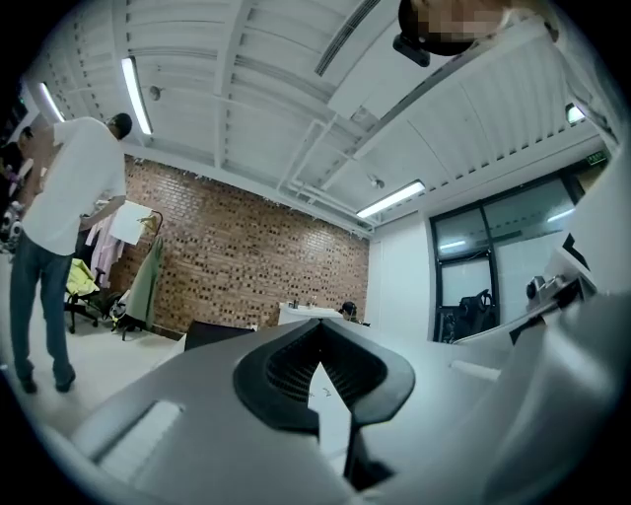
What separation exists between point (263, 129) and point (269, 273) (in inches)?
80.88

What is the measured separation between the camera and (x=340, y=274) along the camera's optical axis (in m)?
2.809

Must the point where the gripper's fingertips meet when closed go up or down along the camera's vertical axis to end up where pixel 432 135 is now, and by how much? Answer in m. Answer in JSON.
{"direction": "up", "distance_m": 1.413}

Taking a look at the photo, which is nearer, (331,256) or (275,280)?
(275,280)

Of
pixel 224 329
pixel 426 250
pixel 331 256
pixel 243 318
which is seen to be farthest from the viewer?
pixel 331 256

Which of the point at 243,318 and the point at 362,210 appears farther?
the point at 362,210

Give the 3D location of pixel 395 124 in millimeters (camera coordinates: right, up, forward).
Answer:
(841, 1323, 1209)

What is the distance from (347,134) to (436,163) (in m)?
1.327

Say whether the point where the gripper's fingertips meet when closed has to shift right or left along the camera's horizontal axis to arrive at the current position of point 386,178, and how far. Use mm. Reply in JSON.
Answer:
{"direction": "right", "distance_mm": 1101}

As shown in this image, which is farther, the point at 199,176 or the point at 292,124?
the point at 199,176

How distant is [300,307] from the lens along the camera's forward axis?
2.250 meters

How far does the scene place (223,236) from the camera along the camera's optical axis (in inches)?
76.85

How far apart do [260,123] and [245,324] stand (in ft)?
8.992

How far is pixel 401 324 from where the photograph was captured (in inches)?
84.56

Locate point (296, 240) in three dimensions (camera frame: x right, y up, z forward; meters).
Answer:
(-0.362, 0.131, 2.515)

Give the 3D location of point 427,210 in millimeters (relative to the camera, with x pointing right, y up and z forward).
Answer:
(1944, 659, 2237)

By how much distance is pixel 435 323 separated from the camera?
1.859 meters

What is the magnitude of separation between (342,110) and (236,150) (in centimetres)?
179.5

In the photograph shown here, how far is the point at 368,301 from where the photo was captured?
9.625 feet

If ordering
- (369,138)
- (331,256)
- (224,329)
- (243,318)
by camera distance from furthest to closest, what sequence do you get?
(331,256) > (243,318) > (369,138) > (224,329)

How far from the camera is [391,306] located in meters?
2.430

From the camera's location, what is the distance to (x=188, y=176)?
1.804 meters

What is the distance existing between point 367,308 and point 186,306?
3.140 m

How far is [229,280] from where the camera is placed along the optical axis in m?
1.876

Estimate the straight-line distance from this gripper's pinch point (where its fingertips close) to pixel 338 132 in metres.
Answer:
2.089

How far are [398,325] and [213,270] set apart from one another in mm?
3032

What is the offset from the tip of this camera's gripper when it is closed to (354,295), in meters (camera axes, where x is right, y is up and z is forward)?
(0.739, -0.911, 2.764)
